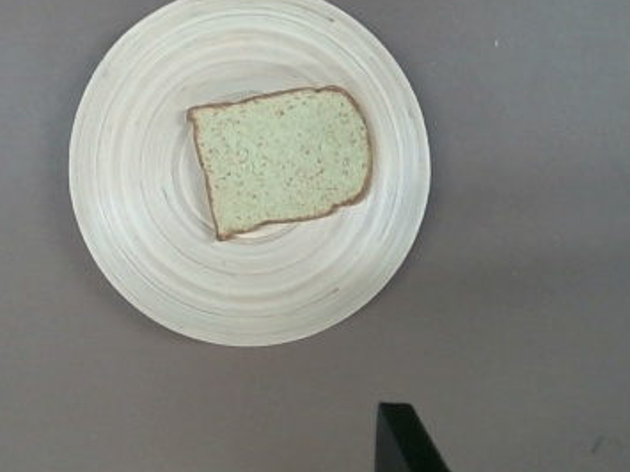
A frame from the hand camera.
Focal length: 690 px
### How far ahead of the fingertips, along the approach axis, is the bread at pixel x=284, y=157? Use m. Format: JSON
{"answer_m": 0.434}

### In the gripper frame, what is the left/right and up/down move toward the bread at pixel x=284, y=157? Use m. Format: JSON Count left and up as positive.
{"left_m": -0.068, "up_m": 0.047}

